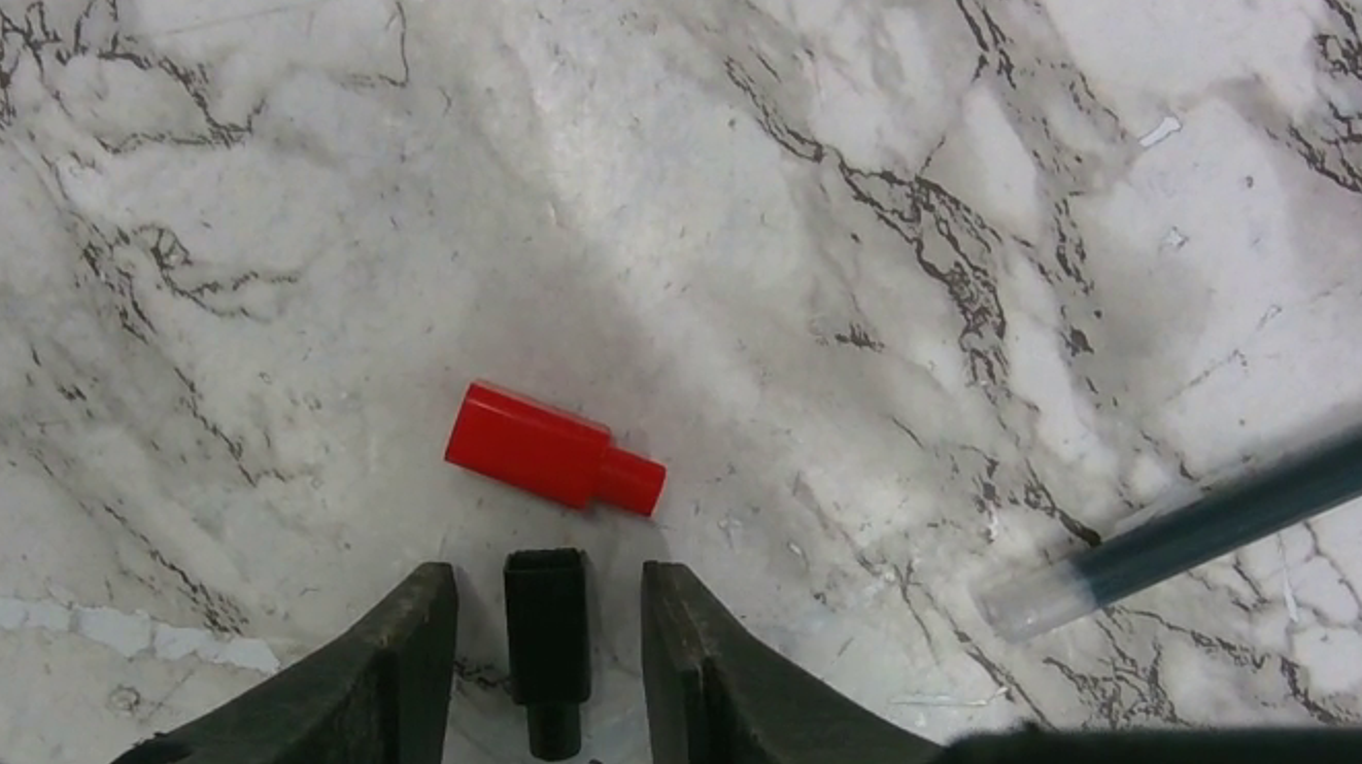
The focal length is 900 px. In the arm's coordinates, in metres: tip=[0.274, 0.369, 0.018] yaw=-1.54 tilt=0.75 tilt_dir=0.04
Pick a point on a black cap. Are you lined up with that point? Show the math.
Black cap: at (545, 624)
Going straight down, the gripper lands at: (550, 579)
Offset right in the image ≈ -0.001 m
Offset up in the image ≈ -0.007 m
Image right, in the arm's axes = (cos(yaw), sin(yaw)) = (cos(-1.54), sin(-1.54)) = (0.031, -1.000)
Image up, in the arm's axes = (-sin(yaw), cos(yaw)) = (1.000, 0.031)
Move = offset right · image right + offset up · image up = -0.001 · (0.031, -1.000) + (-0.007) · (1.000, 0.031) = (-0.007, 0.001) m
Goal = tip + move = (0.274, 0.369) + (-0.007, 0.001) = (0.267, 0.370) m
Distance to move = √((-0.007)² + 0.001²) = 0.007 m
Lined up (within 0.02 m)? 0.007 < 0.02, so yes
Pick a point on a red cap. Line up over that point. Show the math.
Red cap: at (553, 447)
Going straight down, the gripper lands at: (550, 579)
Offset right in the image ≈ 0.001 m
Offset up in the image ≈ 0.023 m
Image right, in the arm's axes = (cos(yaw), sin(yaw)) = (cos(-1.54), sin(-1.54)) = (0.031, -1.000)
Image up, in the arm's axes = (-sin(yaw), cos(yaw)) = (1.000, 0.031)
Move = offset right · image right + offset up · image up = 0.001 · (0.031, -1.000) + 0.023 · (1.000, 0.031) = (0.023, 0.000) m
Goal = tip + move = (0.274, 0.369) + (0.023, 0.000) = (0.297, 0.369) m
Distance to move = √(0.023² + 0.000²) = 0.023 m
Lined up before the move (within 0.02 m)? 0.023 ≥ 0.02, so no
